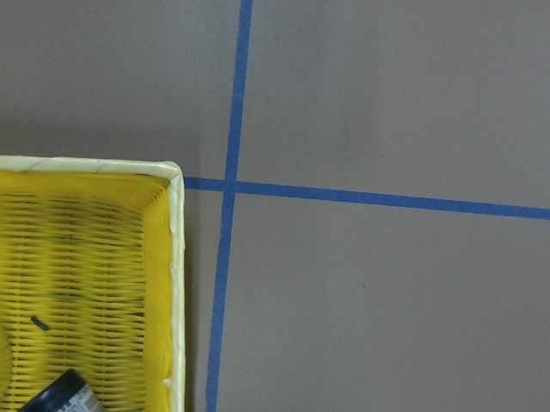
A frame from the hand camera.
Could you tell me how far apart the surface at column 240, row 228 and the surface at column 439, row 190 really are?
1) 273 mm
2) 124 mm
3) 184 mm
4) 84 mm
3) 184 mm

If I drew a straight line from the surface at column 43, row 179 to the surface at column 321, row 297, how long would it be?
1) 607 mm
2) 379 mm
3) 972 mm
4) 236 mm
4) 236 mm

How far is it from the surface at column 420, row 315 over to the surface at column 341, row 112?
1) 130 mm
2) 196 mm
2) 196 mm

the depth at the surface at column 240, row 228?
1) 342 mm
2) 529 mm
1) 342 mm

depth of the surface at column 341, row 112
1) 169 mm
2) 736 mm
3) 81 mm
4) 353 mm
4) 353 mm

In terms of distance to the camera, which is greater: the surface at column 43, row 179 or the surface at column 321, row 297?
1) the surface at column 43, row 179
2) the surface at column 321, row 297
2) the surface at column 321, row 297

